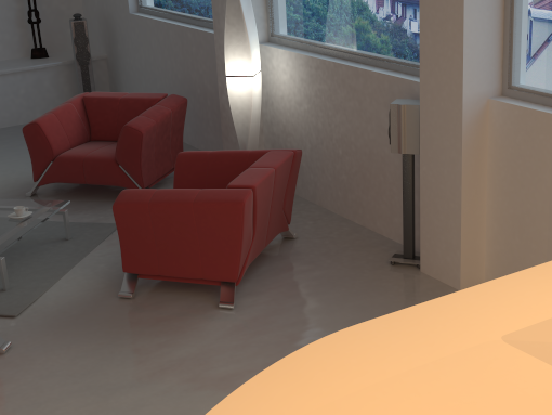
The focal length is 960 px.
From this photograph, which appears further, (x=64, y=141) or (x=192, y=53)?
(x=192, y=53)

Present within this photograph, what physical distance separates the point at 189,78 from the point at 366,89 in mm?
2973

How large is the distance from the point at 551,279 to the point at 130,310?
173 inches

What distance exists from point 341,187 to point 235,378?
259 centimetres

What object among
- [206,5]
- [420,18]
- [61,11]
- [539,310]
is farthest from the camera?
[61,11]

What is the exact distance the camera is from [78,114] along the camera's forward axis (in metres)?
8.61

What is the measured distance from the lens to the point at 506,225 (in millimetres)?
5850

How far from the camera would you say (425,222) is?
621 centimetres

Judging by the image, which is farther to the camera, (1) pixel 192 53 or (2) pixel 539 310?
(1) pixel 192 53

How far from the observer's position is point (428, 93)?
19.4 ft

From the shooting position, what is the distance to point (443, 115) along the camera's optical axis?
5.83 metres

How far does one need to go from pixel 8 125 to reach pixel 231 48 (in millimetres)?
4354

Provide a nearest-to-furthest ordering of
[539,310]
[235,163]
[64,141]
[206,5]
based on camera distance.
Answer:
[539,310], [235,163], [64,141], [206,5]

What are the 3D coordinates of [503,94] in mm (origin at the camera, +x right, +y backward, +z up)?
(1362, -5773, 672)

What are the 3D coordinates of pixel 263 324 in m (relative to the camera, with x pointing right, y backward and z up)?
(-0.07, -5.75, -0.70)

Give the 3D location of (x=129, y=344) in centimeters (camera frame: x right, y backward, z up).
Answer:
(-86, -561, -80)

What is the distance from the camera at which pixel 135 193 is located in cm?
611

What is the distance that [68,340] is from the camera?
18.7 ft

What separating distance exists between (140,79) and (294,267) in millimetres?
4622

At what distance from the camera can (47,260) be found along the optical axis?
693 cm

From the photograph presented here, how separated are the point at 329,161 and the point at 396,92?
1102 mm

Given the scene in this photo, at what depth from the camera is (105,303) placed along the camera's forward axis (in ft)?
20.2
